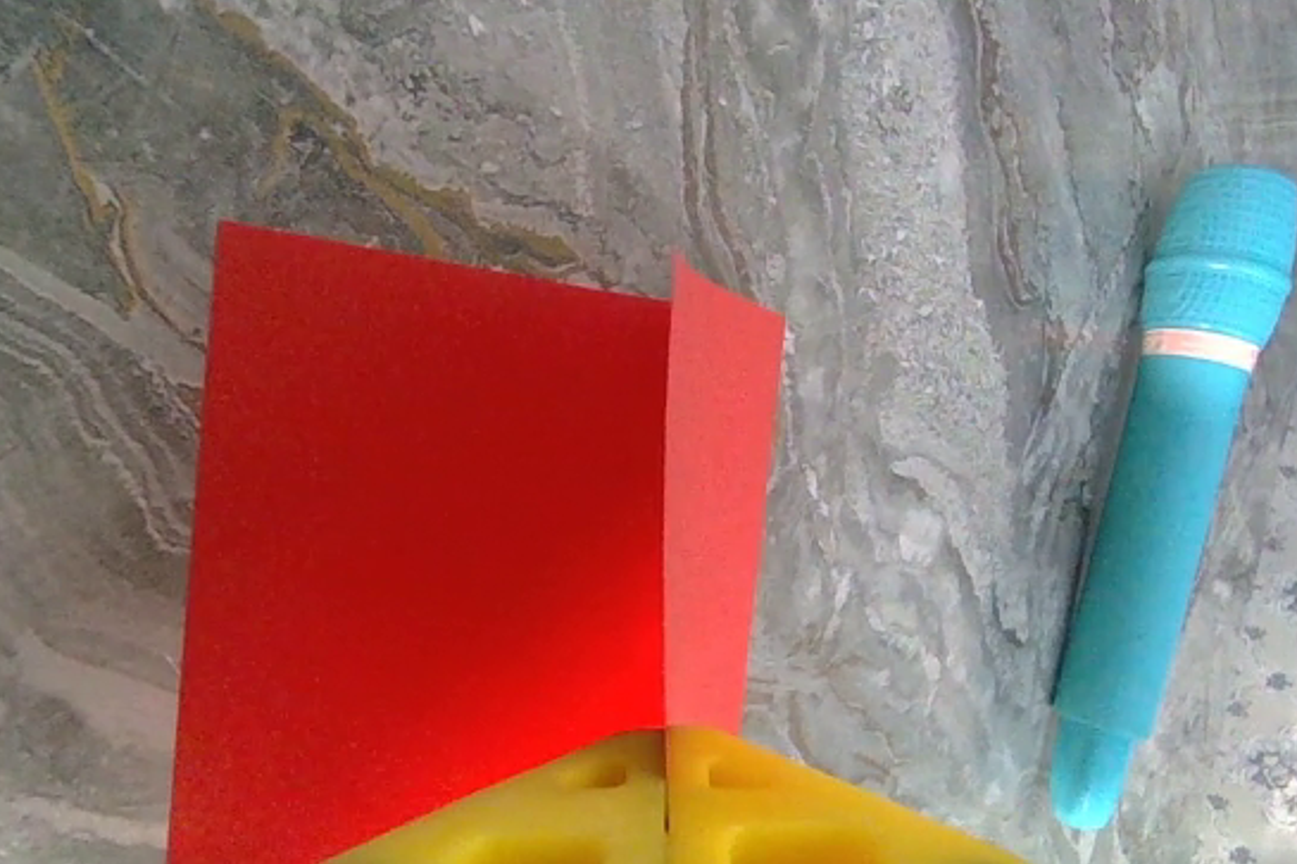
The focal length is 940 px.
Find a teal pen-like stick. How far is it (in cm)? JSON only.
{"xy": [1222, 265], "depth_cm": 31.3}
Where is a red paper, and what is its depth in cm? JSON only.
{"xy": [450, 534], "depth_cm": 11.4}
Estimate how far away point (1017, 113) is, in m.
0.253
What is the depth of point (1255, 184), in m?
0.318
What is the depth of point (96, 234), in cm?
9.9
